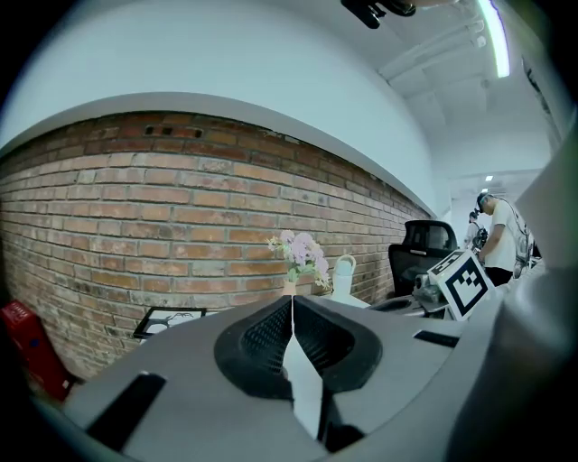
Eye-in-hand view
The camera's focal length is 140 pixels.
At what distance from the camera does the point at [282, 288] appear? Answer in centimeters.
Answer:
About 51.6 centimetres.
What's the camera depth reading for the point at [265, 124]? Answer in centimeters.
Answer:
About 40.7 centimetres.
Distance of the point at [254, 237] from the lens? Answer in centimeters.
Answer:
About 46.7 centimetres.
If I'm looking through this camera, how far away is the point at [247, 288]? Answer in centimeters.
Answer:
About 45.5 centimetres.
At what distance from the camera does the point at [261, 207] appear? Answer in centimeters.
Answer:
About 47.7 centimetres.
